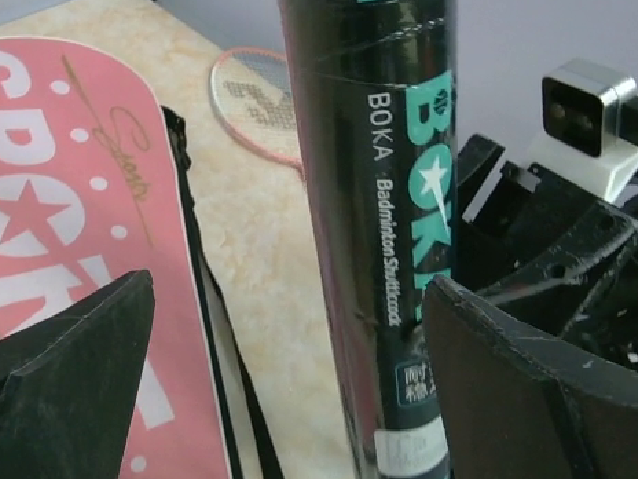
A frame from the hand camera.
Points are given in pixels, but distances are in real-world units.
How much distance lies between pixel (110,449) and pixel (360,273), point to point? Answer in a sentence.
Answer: It comes to 14.3 cm.
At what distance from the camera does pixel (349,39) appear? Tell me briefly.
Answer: 18.2 cm from the camera.
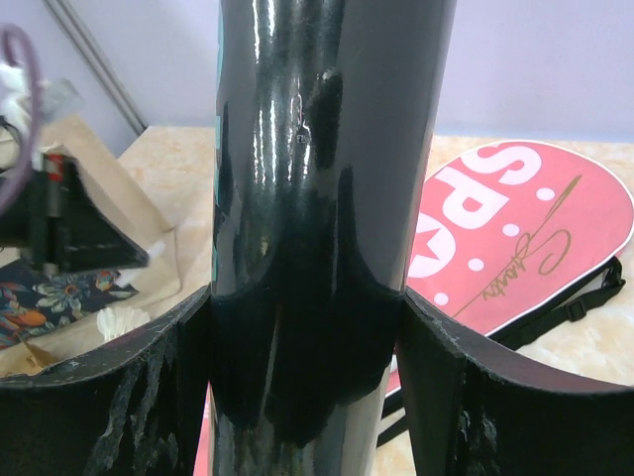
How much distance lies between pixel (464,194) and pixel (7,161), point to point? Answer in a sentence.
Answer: It comes to 49.2 cm.
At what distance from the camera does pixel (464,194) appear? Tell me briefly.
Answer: 52.4 cm from the camera.
